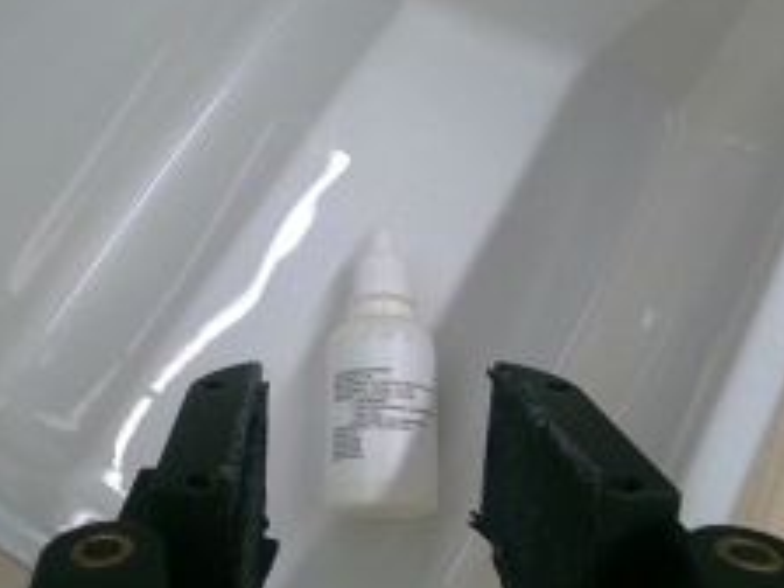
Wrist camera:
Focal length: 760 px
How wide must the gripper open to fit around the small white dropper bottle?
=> roughly 3.2 cm
